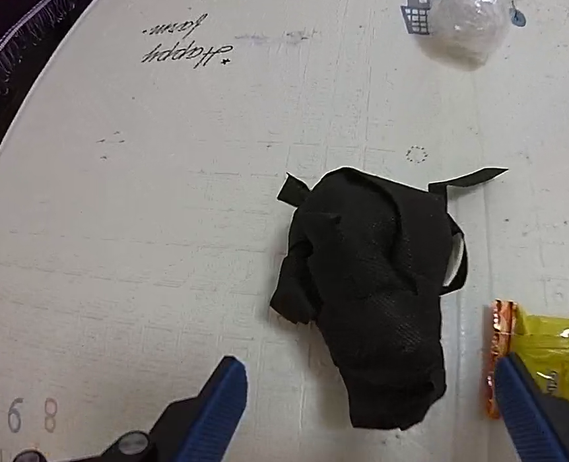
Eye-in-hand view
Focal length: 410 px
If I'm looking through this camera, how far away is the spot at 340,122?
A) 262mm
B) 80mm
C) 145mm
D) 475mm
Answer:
A
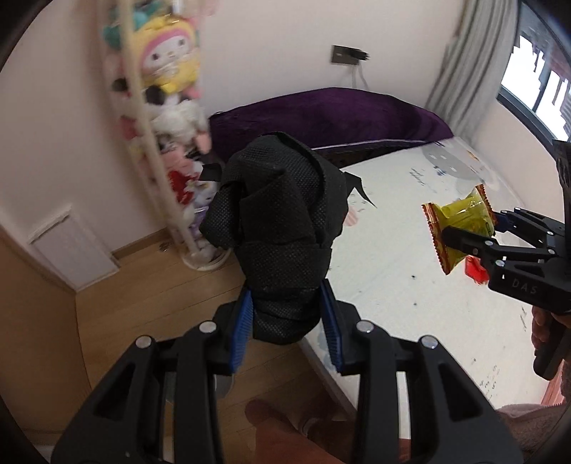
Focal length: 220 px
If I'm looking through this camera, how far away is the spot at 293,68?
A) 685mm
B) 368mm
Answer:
A
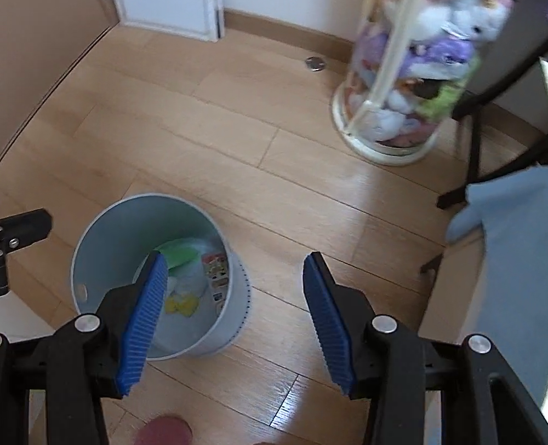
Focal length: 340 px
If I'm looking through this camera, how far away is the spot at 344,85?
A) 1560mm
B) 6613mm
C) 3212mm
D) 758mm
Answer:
D
